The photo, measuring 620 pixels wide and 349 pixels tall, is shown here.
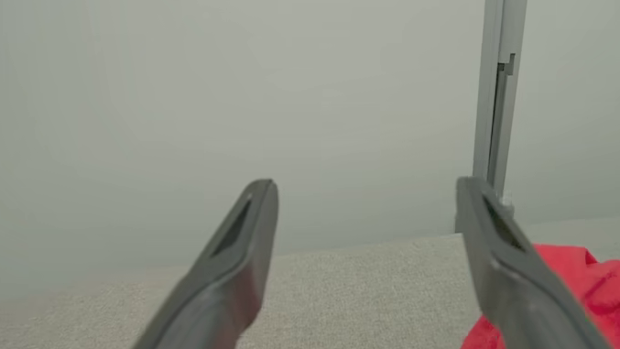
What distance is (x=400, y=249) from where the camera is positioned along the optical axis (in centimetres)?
47.6

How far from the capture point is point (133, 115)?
658 millimetres

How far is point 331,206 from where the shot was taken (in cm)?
73.9

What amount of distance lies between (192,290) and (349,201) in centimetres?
66.4

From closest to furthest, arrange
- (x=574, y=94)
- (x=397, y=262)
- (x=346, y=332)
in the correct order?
(x=346, y=332) → (x=397, y=262) → (x=574, y=94)

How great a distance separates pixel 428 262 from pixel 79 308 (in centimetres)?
32.0

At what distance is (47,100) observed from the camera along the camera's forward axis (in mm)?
642

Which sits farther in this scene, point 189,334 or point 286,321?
point 286,321

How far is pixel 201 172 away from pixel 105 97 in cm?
16.4

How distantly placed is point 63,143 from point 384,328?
0.529 meters

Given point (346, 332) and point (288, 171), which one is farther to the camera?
point (288, 171)

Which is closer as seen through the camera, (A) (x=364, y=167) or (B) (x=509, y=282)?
(B) (x=509, y=282)

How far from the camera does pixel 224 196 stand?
2.354ft

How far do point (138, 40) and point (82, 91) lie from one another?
0.103 m

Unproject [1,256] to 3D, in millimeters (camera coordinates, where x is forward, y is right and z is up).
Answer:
(745, -455, -121)

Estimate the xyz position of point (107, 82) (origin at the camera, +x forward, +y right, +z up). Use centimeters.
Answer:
(63.5, -26.7, 12.3)

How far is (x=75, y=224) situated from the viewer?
0.728 meters

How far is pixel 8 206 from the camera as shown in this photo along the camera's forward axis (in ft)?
2.327

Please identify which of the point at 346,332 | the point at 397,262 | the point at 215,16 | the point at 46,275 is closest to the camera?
the point at 346,332

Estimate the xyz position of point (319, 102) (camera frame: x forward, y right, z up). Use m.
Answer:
(0.662, 0.014, 0.104)

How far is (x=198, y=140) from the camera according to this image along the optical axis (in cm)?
67.9

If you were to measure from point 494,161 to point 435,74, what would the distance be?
0.655ft

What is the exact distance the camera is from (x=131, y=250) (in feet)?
2.468
